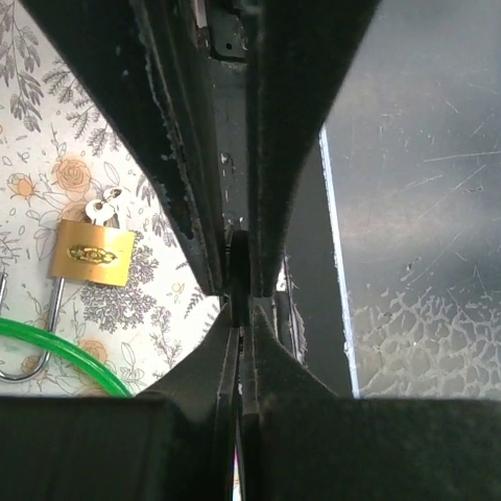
1. How wide is the boxy brass padlock at (95,247) where the fingers would close on it? (in centimeters) Return JSON.
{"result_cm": 5.7}
2. How far does the camera sit from the boxy brass padlock at (95,247)? (in centimeters) Return JSON.
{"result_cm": 34.9}
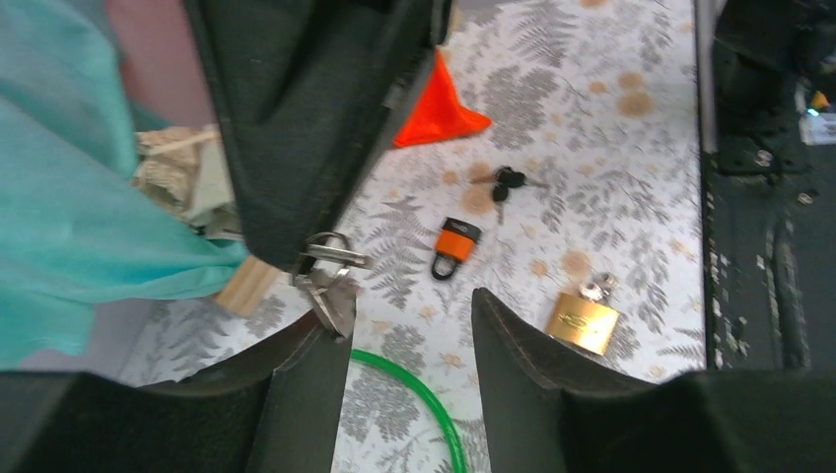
3. How wide is the orange padlock at (459,236) where the fingers would close on it? (in centimeters) Return JSON.
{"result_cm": 3.9}
4. How far does the camera sit from the orange padlock at (459,236)? (in centimeters) Return JSON.
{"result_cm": 48.6}
